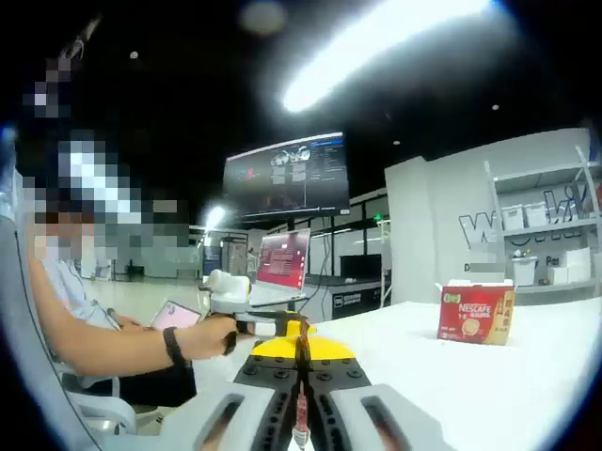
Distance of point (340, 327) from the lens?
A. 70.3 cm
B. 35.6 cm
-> A
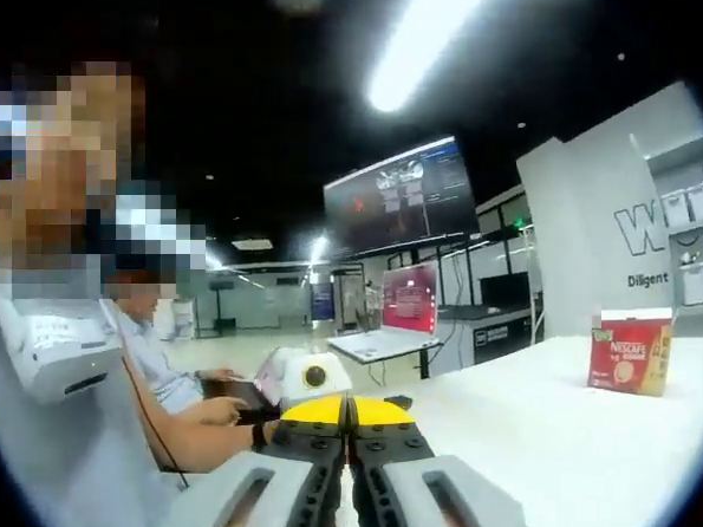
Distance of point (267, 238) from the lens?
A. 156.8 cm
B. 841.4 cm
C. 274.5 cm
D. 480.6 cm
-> D
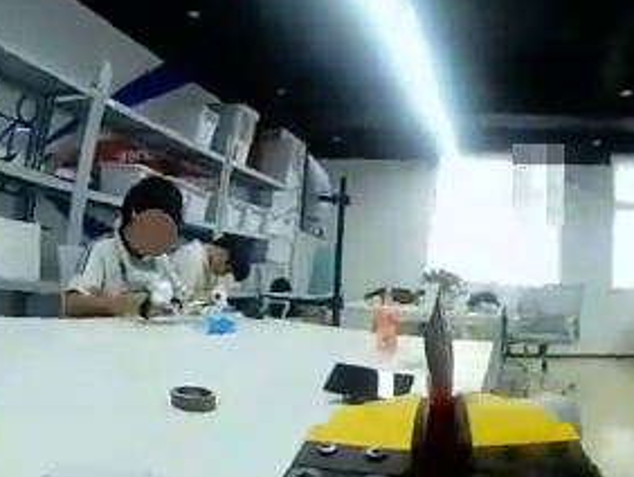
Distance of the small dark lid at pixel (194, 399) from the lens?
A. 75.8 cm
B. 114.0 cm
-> A
